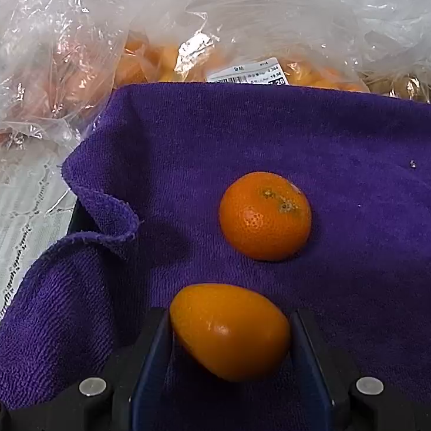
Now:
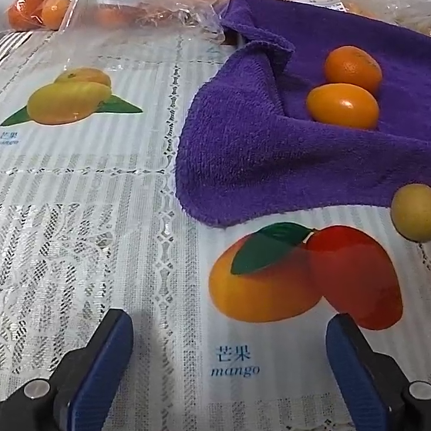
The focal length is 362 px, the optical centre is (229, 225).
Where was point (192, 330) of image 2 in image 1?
out of view
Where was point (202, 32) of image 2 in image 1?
hidden
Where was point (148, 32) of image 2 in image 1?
[19, 155]
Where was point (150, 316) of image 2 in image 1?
out of view
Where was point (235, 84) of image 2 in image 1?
[15, 349]
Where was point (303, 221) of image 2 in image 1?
out of view
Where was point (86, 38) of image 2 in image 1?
out of view
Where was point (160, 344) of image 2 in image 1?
out of view
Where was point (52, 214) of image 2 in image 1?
out of view
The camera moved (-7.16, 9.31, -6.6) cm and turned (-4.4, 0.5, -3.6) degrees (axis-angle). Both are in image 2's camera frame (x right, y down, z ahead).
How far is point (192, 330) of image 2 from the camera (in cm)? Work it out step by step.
In image 1: out of view, so can't triangulate
Depth by eye ≈ 12.3 cm
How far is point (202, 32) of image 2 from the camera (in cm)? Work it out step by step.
In image 1: hidden, so can't triangulate
Depth by eye ≈ 27.7 cm
